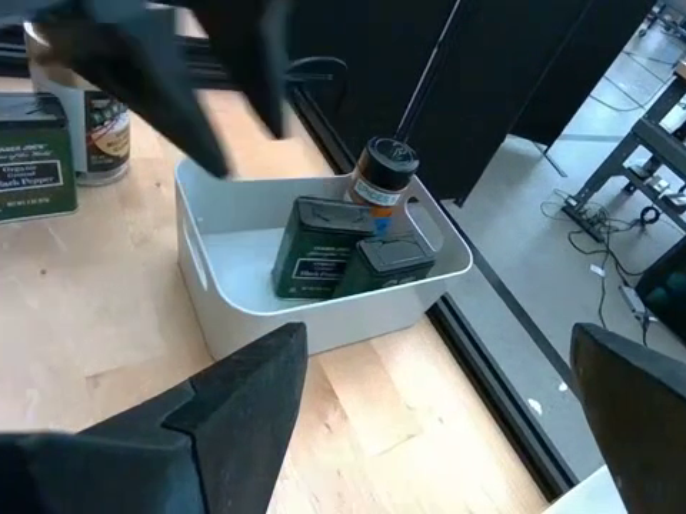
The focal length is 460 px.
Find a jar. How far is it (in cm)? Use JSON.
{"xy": [386, 164], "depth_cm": 34.8}
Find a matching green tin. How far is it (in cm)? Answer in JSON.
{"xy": [6, 126], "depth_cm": 27.3}
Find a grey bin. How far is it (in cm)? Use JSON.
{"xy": [235, 213], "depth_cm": 36.9}
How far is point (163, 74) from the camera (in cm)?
17.1
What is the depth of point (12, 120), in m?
0.27
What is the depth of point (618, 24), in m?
2.31
